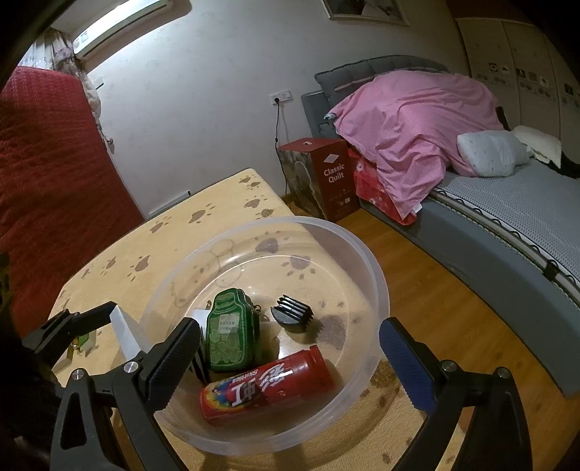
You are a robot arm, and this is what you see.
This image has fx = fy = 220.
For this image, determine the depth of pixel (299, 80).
1.39 m
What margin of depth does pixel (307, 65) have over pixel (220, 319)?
1.16 m
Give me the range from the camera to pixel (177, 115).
1.25 m
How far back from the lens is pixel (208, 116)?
1.35 m
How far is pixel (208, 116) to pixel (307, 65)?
0.90 m
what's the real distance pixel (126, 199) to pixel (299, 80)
1.62 m
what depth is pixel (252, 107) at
1.42 m
